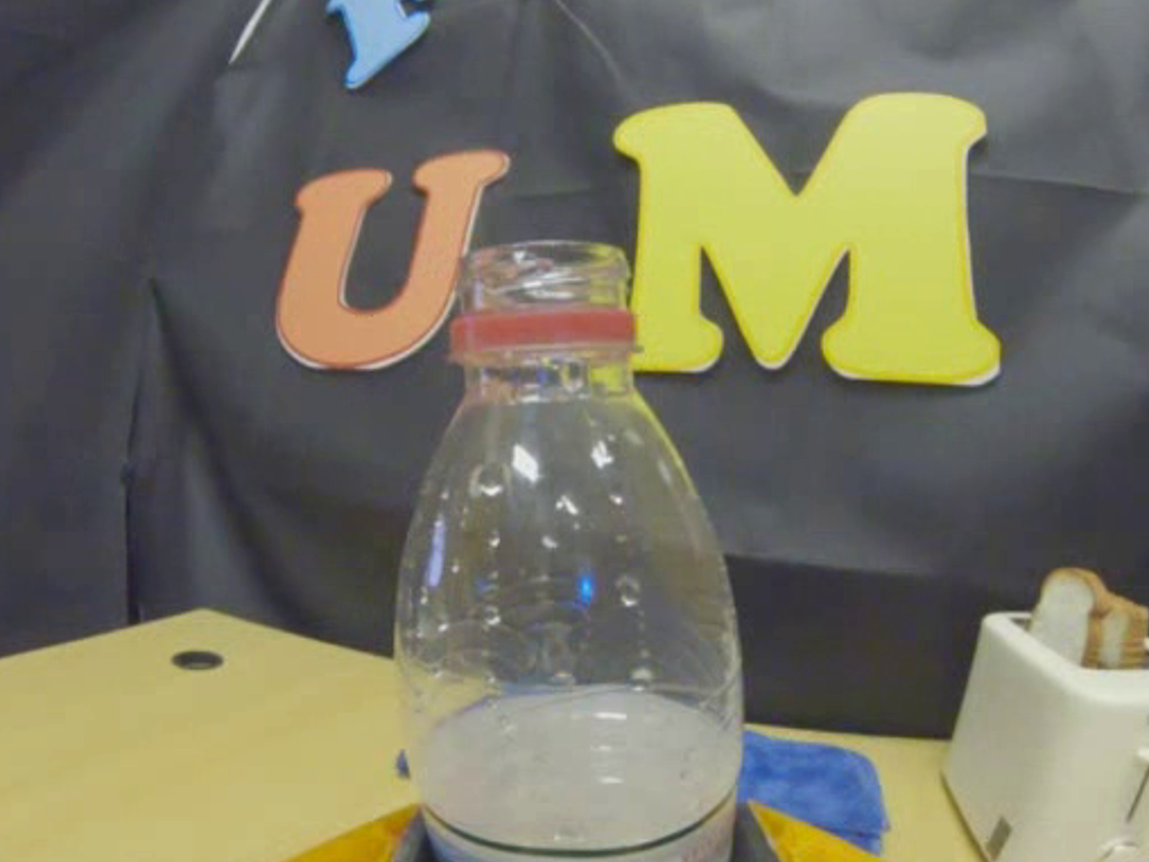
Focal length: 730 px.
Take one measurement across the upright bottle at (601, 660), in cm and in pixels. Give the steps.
Physical size ≈ 5.5 cm
Endpoints: (401, 669), (740, 654)
Apparent size = √((740 − 401)² + (669 − 654)²) = 339 px
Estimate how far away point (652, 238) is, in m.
0.69
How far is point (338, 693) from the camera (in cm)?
66.9
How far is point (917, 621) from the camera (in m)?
0.59
